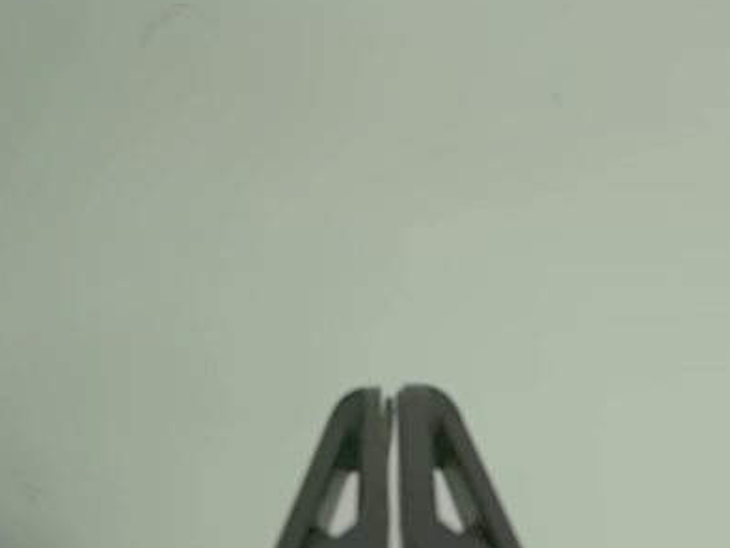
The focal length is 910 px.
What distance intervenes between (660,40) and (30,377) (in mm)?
506

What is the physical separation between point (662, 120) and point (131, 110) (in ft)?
1.119

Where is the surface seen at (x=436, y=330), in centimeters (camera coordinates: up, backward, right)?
(-4.2, -66.4, 5.2)

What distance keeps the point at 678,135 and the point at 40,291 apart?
454 millimetres

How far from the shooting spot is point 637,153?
1.970 ft

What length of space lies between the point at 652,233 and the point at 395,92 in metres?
0.203

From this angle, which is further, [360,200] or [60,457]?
[60,457]

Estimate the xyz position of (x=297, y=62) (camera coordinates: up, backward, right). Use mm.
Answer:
(131, -577, -43)

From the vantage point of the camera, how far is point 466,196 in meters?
0.616

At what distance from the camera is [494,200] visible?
0.617 m

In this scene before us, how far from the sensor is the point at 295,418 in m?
0.701

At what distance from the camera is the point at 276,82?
1.913 feet

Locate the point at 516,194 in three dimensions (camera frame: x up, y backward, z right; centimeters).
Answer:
(5.2, -61.5, 10.2)

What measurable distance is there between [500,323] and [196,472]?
27.6 cm

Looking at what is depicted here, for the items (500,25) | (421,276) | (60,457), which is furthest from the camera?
(60,457)

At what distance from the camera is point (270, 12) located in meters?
0.563

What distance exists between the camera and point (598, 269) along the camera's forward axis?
2.097ft

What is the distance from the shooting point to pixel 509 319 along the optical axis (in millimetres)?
659

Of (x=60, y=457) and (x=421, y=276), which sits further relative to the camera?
(x=60, y=457)

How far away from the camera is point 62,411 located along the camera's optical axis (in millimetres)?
704

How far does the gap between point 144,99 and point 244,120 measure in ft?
0.213

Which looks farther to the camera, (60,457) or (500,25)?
(60,457)

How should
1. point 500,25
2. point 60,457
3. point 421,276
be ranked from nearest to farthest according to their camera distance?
point 500,25, point 421,276, point 60,457
